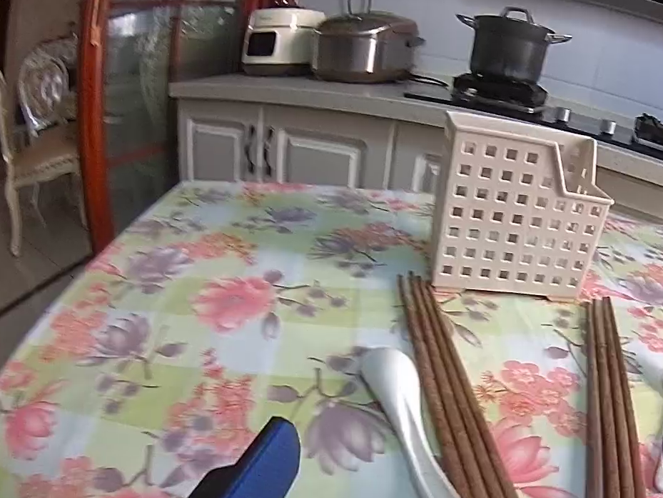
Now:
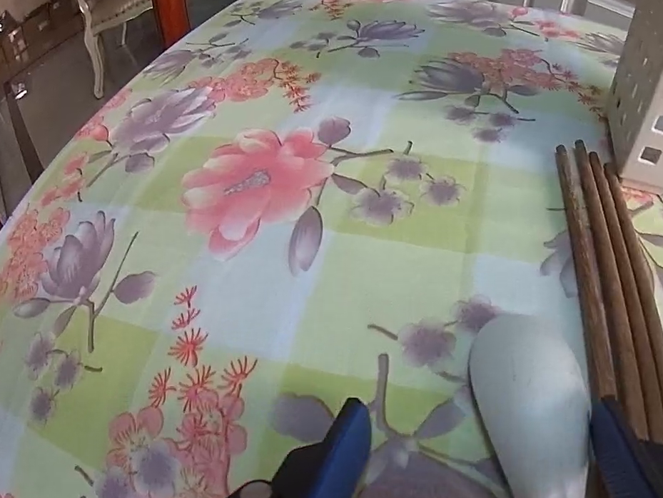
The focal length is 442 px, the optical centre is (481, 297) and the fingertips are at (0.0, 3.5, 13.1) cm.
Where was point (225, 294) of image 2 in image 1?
[231, 350]
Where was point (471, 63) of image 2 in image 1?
[347, 234]
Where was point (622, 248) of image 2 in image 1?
[433, 318]
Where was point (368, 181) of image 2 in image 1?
[297, 300]
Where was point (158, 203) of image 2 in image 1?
[176, 311]
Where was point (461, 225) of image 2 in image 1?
[348, 316]
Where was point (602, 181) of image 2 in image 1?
[423, 290]
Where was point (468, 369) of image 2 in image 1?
[359, 370]
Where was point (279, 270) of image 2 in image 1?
[259, 339]
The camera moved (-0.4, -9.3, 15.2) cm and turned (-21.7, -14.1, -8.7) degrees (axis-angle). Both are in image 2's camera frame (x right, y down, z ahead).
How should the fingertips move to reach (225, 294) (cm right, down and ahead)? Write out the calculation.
Same point in image 1: (231, 350)
Lens distortion: significant, but it mostly cancels in the depth
Without the rotation = (231, 350) rotated by (21.7, 14.1, 8.7) degrees = (361, 154)
Disparity in y = 154 - 294 = -140 px
Pixels from centre = 154 - 297 = -143 px
Depth = (focal length × move down - pixels from centre × move ahead) / disparity = (442 × (-9.3) - (-143) × 15.2) / (-140) = (-4110.6 - (-2173.6)) / (-140) = -1937 / (-140) = 13.8 cm
Right of the camera ≈ -9.1 cm
Down from the camera ≈ -0.1 cm
From the fingertips = (right, down, depth) - fingertips = (-9.1, -0.1, 13.8) - (0.0, 3.5, 13.1) = (-9.1, -3.6, 0.7) cm
Between the fingers? no
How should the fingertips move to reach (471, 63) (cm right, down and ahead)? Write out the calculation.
Same point in image 1: (347, 234)
Lens distortion: too large to triangulate
Depth ≈ 26.7 cm
Right of the camera ≈ -0.7 cm
Down from the camera ≈ -15.7 cm
From the fingertips = (right, down, depth) - fingertips = (-0.7, -15.7, 26.7) - (0.0, 3.5, 13.1) = (-0.7, -19.2, 13.6) cm
Between the fingers? no
